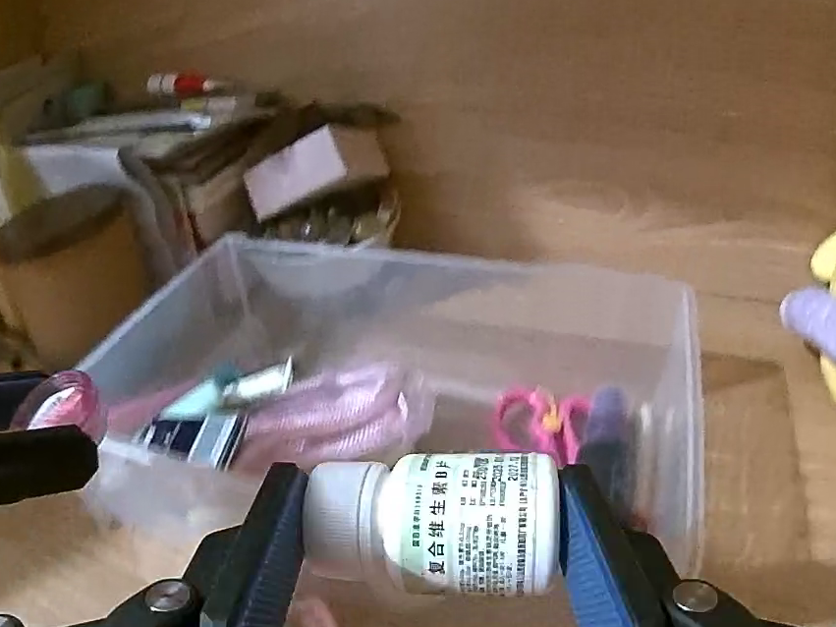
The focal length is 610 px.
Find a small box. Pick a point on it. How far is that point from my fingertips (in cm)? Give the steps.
Where the fingertips would meet: pixel (429, 500), depth ≈ 12.9 cm
Small box: pixel (330, 159), depth ≈ 35.6 cm
Ahead = object depth - fingertip depth = 35.6 - 12.9 = 22.7 cm
Right of the fingertips ≈ -5.8 cm
Down from the fingertips ≈ -14.2 cm
Distance = √(ahead² + right² + down²) = √(22.7² + (-5.8)² + (-14.2)²) = 27.4 cm
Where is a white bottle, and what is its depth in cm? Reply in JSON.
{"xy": [428, 523], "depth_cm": 10.6}
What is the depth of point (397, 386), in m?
0.27
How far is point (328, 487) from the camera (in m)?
0.11
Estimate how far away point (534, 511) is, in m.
0.10
